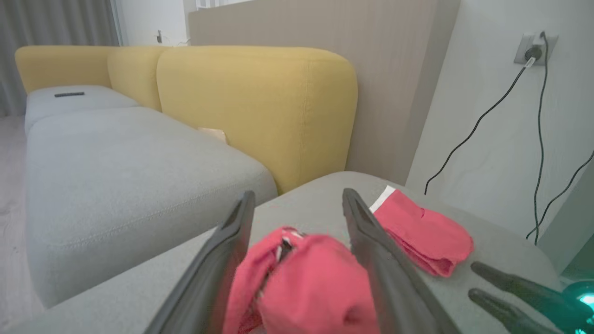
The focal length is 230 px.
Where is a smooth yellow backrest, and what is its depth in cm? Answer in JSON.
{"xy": [273, 94], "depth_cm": 67.7}
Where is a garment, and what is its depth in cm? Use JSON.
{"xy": [432, 238], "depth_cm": 33.5}
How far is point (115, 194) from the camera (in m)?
0.482
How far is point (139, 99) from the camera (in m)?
1.509
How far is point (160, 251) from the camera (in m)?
0.472
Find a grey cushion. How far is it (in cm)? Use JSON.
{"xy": [137, 181], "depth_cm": 53.0}
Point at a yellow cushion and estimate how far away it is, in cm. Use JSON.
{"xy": [132, 61], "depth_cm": 144.7}
